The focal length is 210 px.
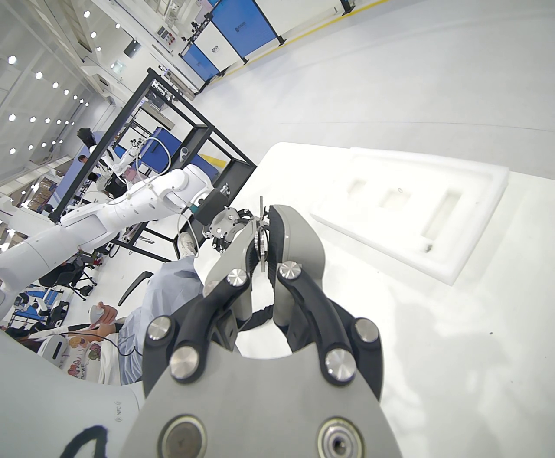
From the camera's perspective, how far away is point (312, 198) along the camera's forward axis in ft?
1.935

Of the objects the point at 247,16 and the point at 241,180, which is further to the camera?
the point at 247,16

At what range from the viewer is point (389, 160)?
0.448m

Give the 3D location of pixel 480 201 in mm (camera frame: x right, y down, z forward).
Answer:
(341, -33, 312)

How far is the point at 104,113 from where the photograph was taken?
16.465 feet

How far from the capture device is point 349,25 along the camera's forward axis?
7.207ft

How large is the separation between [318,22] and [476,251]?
3.647m

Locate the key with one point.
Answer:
(261,207)

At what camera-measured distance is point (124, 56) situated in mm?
4738

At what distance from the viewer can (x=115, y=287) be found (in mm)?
3044

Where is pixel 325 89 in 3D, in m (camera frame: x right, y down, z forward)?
(0.510, -1.221, 1.870)

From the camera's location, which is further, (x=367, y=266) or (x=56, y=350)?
(x=56, y=350)

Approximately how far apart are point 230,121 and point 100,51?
4472 mm

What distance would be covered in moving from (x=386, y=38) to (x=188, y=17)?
13.213ft

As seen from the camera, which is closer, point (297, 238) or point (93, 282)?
point (297, 238)

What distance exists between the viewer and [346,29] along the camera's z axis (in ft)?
7.192

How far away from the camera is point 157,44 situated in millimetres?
4249

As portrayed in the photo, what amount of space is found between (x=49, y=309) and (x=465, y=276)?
5764 mm
